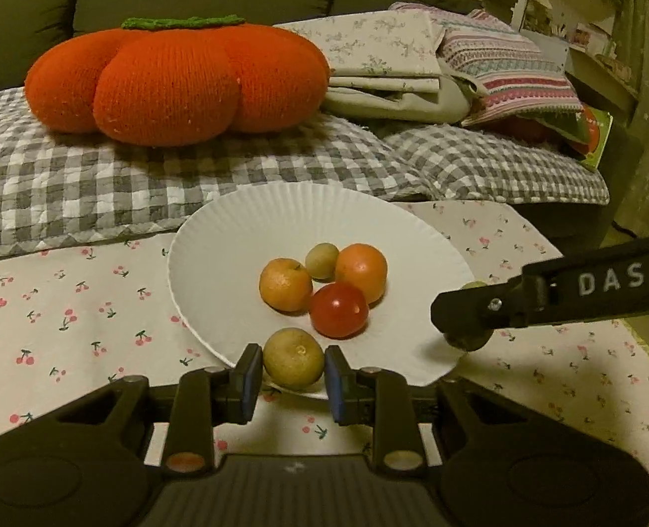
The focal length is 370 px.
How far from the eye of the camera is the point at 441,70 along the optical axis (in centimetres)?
53.2

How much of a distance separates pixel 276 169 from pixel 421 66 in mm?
328

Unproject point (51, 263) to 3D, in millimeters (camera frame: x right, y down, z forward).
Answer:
(-216, -1, 237)

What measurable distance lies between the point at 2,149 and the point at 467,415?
0.412m

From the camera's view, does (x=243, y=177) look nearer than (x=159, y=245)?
No

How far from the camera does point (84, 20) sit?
0.531 meters

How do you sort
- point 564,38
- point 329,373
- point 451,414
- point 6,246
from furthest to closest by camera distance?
1. point 564,38
2. point 6,246
3. point 329,373
4. point 451,414

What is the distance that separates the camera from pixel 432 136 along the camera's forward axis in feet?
1.688

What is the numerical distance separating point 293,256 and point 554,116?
61.7 cm

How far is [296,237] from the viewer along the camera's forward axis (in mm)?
299

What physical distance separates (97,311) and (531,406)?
30.7cm

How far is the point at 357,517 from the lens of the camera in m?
0.047

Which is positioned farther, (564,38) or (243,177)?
(564,38)

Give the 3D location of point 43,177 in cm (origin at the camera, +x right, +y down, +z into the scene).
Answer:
(-24.1, -7.7, 24.6)

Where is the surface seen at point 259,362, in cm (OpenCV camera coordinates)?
(-2.5, 3.8, 13.6)

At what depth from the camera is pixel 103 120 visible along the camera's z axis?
0.245m

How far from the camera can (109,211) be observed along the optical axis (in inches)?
10.43

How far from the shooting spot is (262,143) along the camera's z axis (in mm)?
361

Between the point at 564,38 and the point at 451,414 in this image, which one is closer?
the point at 451,414

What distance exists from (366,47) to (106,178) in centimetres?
46.2

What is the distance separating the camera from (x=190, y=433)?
6.8 centimetres

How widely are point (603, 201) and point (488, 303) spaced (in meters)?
0.761

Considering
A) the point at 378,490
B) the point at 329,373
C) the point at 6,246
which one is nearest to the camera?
the point at 378,490
